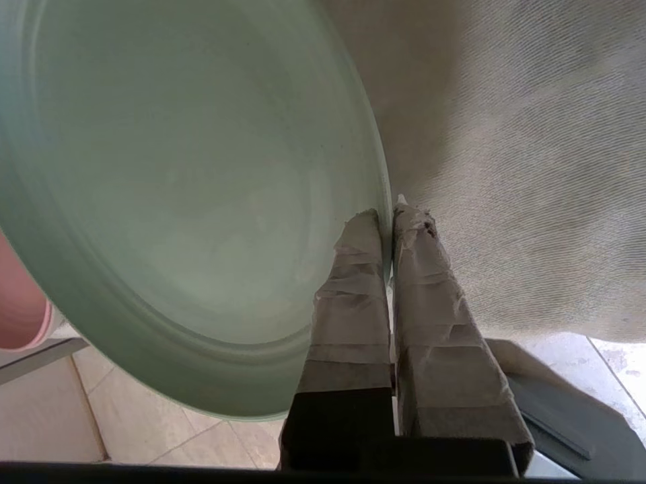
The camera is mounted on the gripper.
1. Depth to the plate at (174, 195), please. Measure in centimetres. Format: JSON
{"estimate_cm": 20.8}
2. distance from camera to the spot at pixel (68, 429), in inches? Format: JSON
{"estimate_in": 62.5}
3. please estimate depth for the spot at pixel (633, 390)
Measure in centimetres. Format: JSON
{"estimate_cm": 53.4}
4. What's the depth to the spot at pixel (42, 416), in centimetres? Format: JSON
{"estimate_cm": 153.7}
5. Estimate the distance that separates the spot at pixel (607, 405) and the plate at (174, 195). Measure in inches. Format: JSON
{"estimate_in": 24.6}
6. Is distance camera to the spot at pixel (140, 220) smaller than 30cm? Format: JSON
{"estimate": true}
